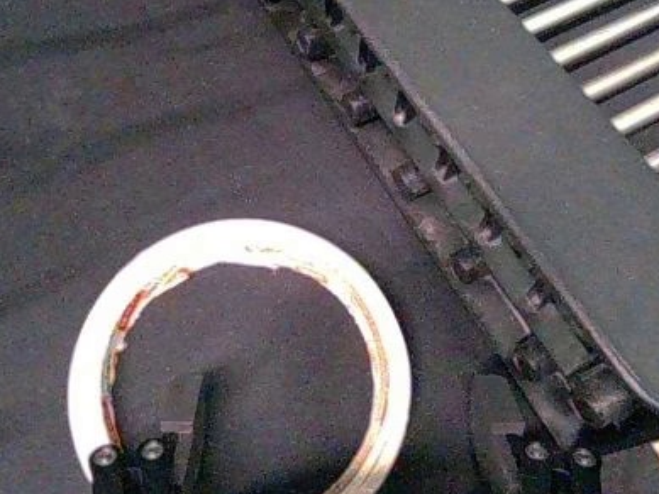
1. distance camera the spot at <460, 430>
Approx. 188 mm
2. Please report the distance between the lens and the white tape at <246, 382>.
Approx. 191 mm
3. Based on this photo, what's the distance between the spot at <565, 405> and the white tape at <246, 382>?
Approx. 87 mm
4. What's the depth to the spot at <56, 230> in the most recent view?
Approx. 209 mm
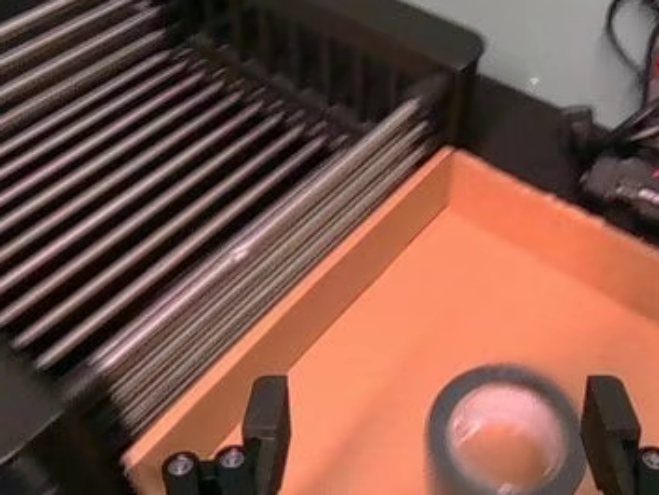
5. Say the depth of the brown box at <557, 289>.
Approx. 346 mm
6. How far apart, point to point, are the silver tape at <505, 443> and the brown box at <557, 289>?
Approx. 85 mm
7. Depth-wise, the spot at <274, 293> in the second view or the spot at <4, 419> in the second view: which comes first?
The spot at <4, 419> in the second view
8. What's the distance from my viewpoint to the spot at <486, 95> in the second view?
Approx. 443 mm
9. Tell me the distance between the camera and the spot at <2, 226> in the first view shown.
Approx. 209 mm
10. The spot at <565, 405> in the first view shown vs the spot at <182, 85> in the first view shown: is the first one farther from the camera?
No
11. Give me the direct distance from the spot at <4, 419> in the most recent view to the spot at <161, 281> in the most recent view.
Approx. 137 mm
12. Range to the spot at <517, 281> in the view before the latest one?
Approx. 184 mm
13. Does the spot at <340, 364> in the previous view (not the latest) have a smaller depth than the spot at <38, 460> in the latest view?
Yes
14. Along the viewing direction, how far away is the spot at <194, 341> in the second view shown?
Approx. 273 mm
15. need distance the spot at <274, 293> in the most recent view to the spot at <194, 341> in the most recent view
Approx. 42 mm
